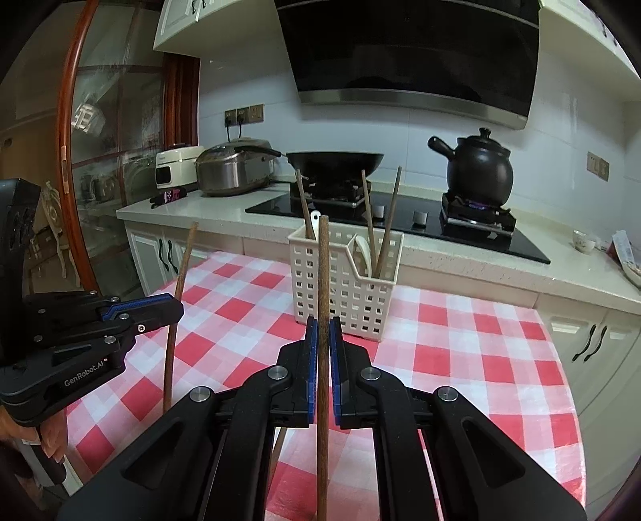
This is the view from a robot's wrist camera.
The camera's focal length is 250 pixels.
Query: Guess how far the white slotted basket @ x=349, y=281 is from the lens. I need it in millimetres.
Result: The white slotted basket @ x=349, y=281 sits about 321 millimetres away.
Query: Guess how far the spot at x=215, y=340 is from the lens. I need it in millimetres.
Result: The spot at x=215, y=340 sits about 345 millimetres away.
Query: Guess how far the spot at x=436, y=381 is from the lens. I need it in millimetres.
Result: The spot at x=436, y=381 sits about 276 millimetres away.
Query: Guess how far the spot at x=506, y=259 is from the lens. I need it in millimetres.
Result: The spot at x=506, y=259 sits about 406 millimetres away.
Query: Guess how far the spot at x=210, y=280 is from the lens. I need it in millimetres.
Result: The spot at x=210, y=280 sits about 506 millimetres away.
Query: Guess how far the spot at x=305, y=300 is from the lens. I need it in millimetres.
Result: The spot at x=305, y=300 sits about 363 millimetres away.
